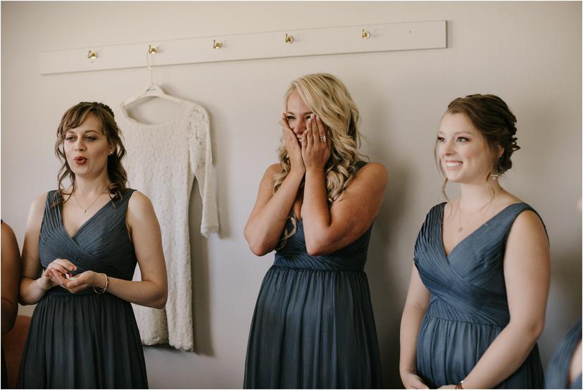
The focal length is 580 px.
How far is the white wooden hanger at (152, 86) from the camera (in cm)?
263.7
